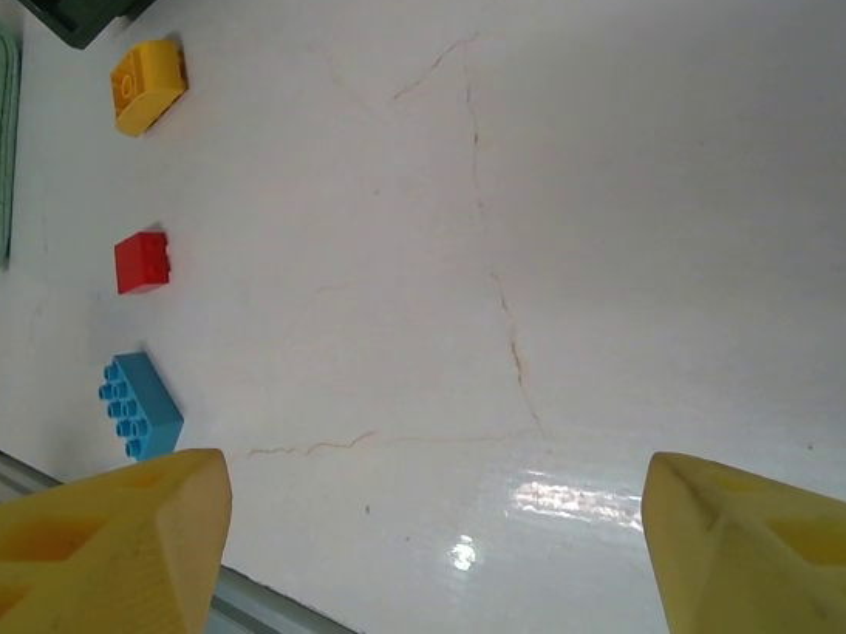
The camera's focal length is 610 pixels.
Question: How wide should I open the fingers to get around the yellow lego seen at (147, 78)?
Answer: 3.9 cm

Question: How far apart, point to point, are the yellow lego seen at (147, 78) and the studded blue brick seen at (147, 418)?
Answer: 19.1 cm

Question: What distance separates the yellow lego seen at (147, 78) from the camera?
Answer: 33.5 cm

